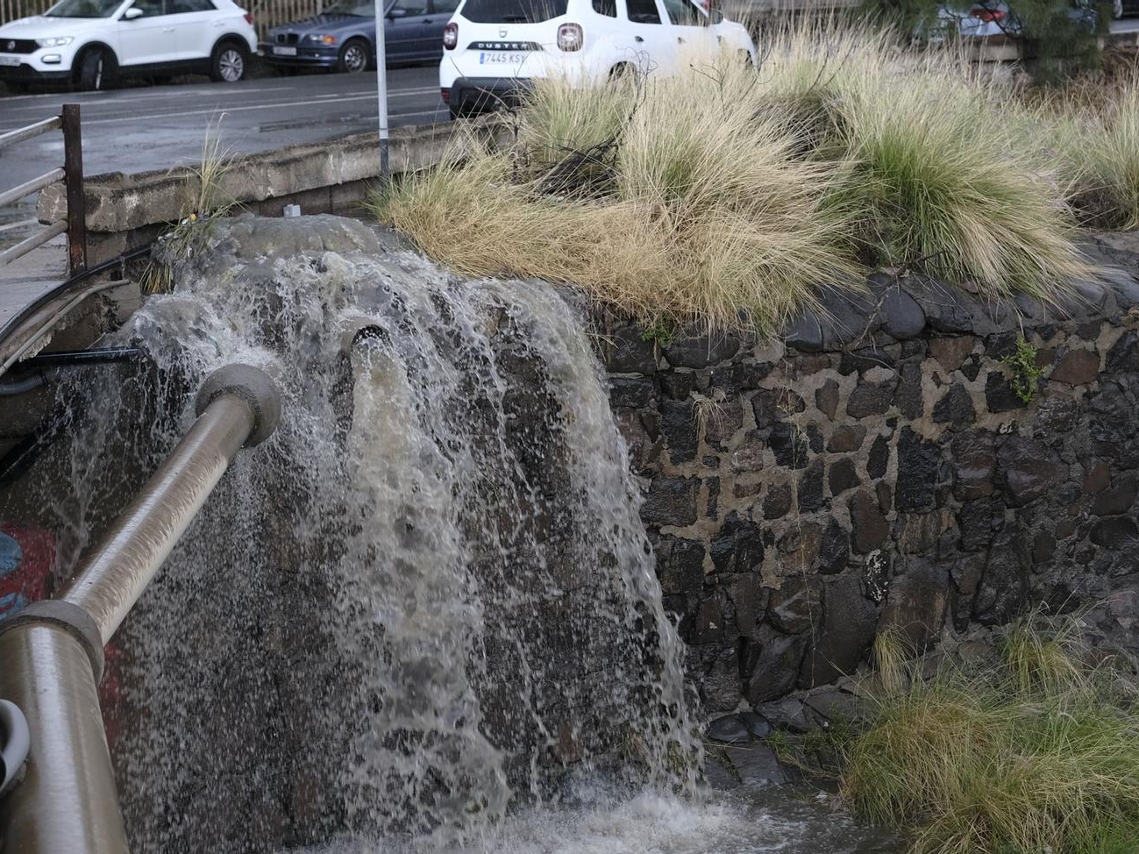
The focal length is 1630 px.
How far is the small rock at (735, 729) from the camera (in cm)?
766.8
